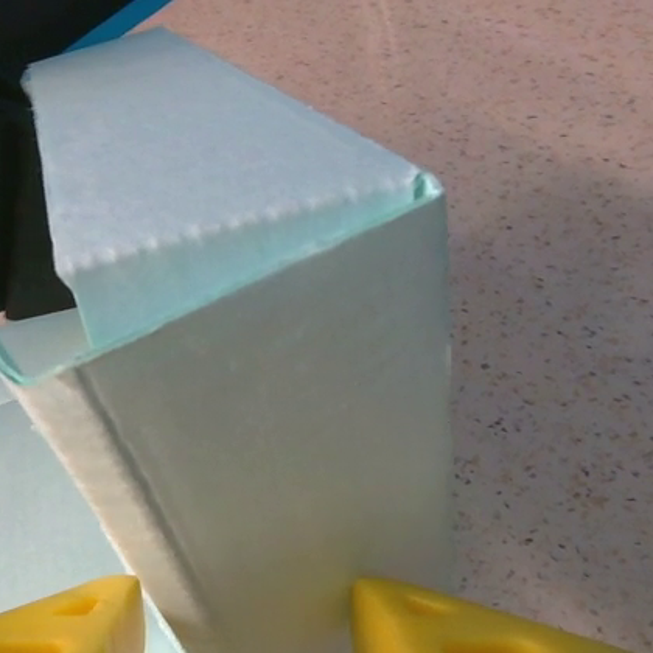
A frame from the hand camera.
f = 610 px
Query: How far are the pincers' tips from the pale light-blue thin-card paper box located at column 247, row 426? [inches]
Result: Straight-line range from the fingertips to the pale light-blue thin-card paper box located at column 247, row 426: 1.4 inches.
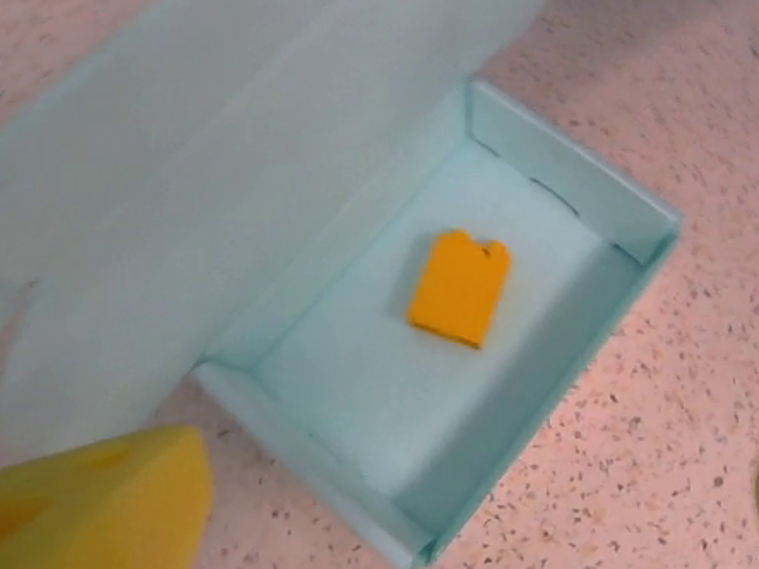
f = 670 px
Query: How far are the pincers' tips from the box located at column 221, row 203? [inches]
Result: Straight-line range from the fingertips to the box located at column 221, row 203: 4.4 inches.
